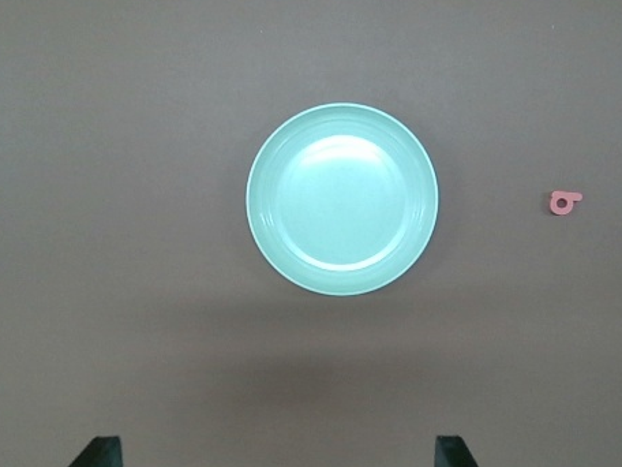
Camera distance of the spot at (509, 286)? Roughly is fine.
58 centimetres

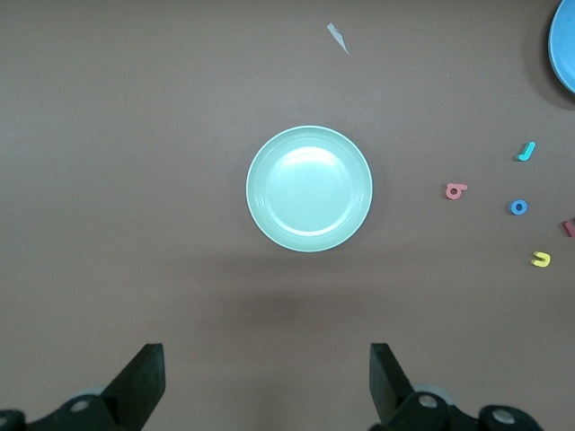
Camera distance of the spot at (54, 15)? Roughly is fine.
55 centimetres

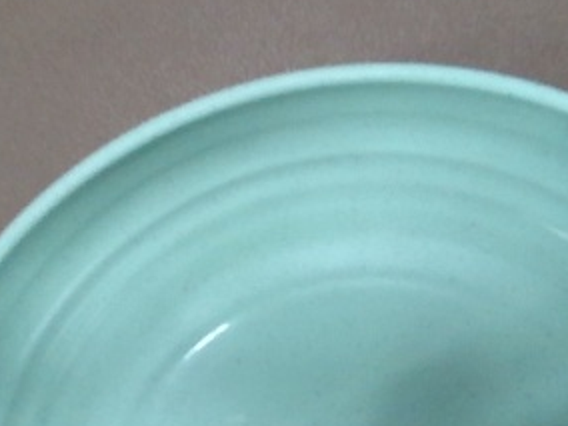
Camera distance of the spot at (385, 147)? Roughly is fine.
16 centimetres

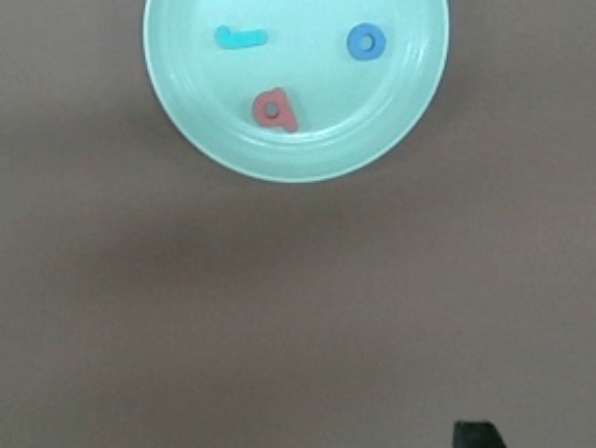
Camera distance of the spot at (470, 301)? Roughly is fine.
61 centimetres

